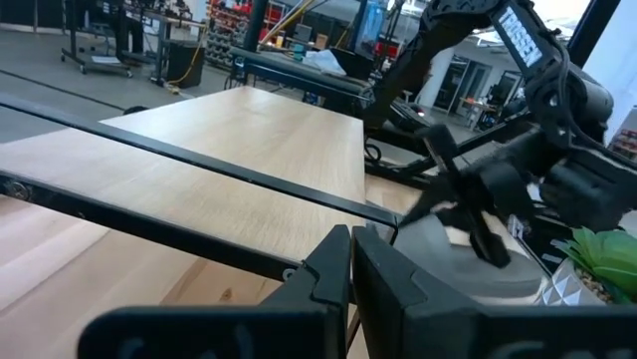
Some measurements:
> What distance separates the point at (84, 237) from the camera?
34.9 cm, roughly.
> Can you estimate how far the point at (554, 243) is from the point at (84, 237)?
88.4 cm
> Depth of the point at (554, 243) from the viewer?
Somewhere near 73.0 cm.
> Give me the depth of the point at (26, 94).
The camera is 254.8 cm from the point at (26, 94).
